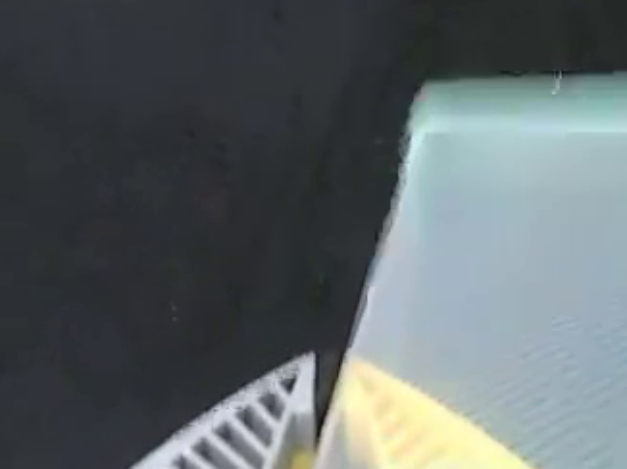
Q: Let me know the depth of point (368, 91). (in mm) Tell me briefly.
A: The photo places point (368, 91) at a depth of 244 millimeters.
Q: distance camera point (152, 281)
(in mm) Tell me briefly.
A: By my estimate, point (152, 281) is 241 millimeters from the camera.
Q: How far into the scene is point (249, 148), counting from the camera in mm? Tell me briefly.
A: Measured from the camera, point (249, 148) is 244 millimeters away.
Q: distance camera point (239, 104)
(in mm) Tell me briefly.
A: Point (239, 104) has a depth from the camera of 245 millimeters.
Q: how far away is point (93, 60) from the camera in this shot
(in mm) Tell me briefly.
A: In camera coordinates, point (93, 60) has a depth of 248 millimeters.
Q: Is it more than 160 millimeters from the camera to point (237, 141)? Write 1 for yes and 0 for no.
A: 1
Q: please estimate depth for point (243, 83)
(in mm) Tell me briefly.
A: By my estimate, point (243, 83) is 246 millimeters from the camera.
Q: In the actual world, point (239, 104) is how far from point (237, 141) in mm? Tell me briefly.
A: The straight-line distance between point (239, 104) and point (237, 141) is 10 millimeters.
